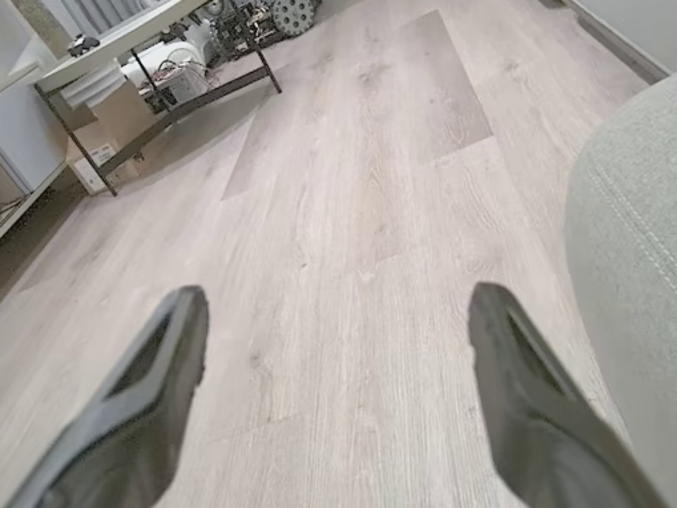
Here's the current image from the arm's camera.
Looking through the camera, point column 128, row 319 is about 1.46 m away.
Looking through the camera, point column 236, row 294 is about 1.31 m away.
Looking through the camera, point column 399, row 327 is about 0.98 m away.
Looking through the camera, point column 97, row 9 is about 3.49 m away.
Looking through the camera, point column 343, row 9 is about 3.01 m away.
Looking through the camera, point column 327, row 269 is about 1.21 m away.
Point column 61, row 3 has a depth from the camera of 3.26 m.
